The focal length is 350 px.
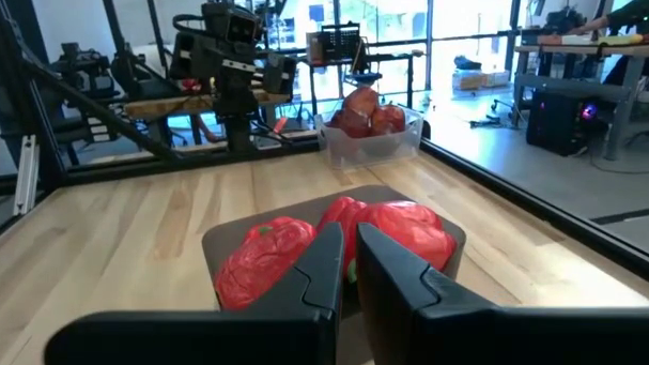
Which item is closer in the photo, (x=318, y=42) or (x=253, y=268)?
(x=253, y=268)

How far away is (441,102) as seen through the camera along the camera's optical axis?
14.690 ft

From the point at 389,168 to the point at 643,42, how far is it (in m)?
3.141

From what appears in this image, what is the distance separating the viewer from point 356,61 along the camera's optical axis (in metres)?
3.538

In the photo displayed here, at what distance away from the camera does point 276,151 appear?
2.464ft

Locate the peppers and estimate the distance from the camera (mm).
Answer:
(403, 232), 257 mm

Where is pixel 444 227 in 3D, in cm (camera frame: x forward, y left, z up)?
(28.1, -9.7, -3.6)

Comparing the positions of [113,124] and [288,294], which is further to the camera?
[113,124]

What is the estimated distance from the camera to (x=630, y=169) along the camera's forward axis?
2755mm

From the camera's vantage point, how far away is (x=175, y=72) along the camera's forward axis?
508 millimetres

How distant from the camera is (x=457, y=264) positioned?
27.3 centimetres

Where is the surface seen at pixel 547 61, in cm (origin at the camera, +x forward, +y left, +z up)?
(365.0, -235.6, 127.3)

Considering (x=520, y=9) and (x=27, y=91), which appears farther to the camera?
(x=520, y=9)

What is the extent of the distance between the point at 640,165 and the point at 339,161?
3313 millimetres

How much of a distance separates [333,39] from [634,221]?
2.739 meters

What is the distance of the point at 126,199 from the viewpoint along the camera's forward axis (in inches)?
23.35

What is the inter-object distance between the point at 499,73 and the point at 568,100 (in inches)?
57.23

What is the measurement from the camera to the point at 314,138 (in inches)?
32.01
